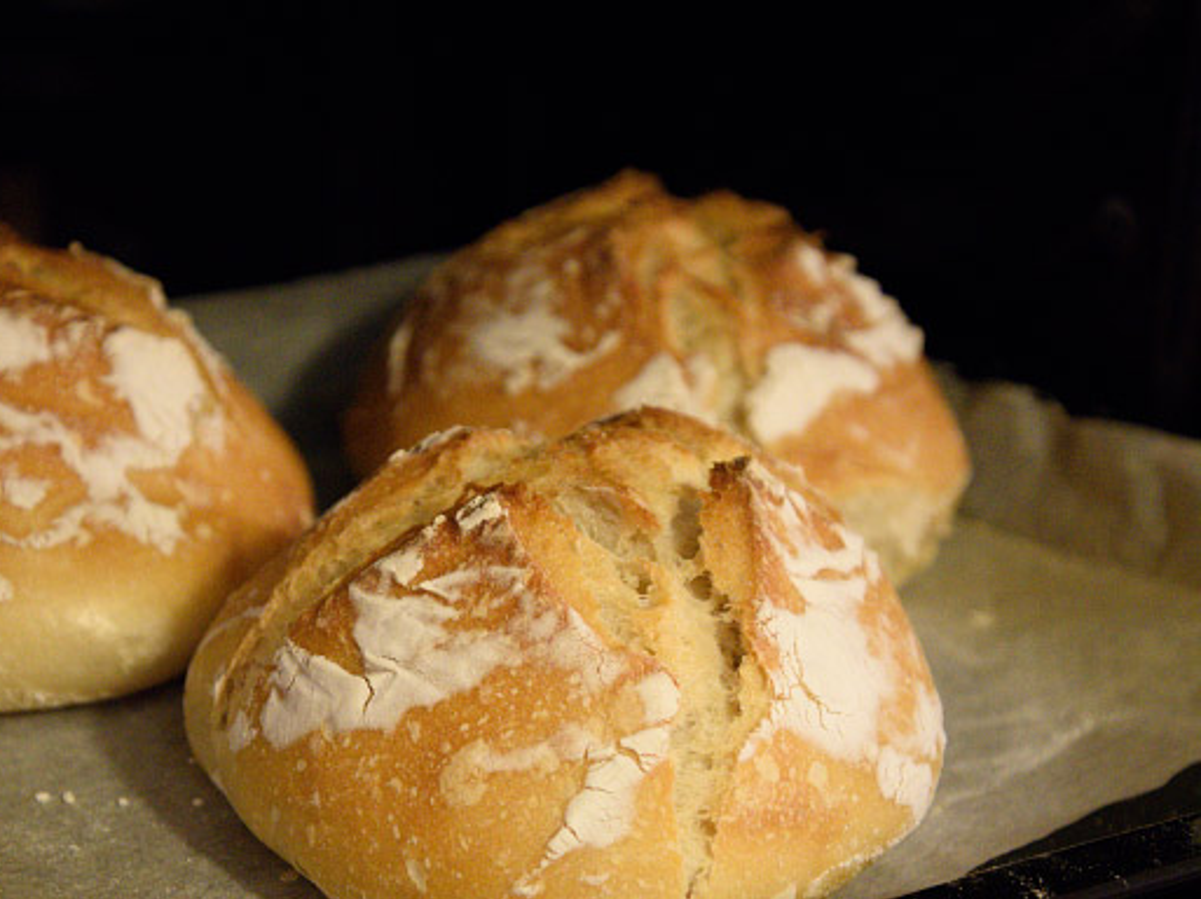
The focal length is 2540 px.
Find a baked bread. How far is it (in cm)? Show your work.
Position in the image: (572, 698)
Opposite edges: (186, 705), (937, 698)
Apparent span = √((937 − 186)² + (705 − 698)²) = 751 px
Actual span ≈ 14.0 cm
Distance from the camera = focal length × actual span ÷ apparent span = 2540 × 14.0 ÷ 751 = 47.4 cm
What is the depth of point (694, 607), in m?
0.481
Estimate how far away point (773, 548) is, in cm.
48.5
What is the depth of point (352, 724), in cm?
47.6
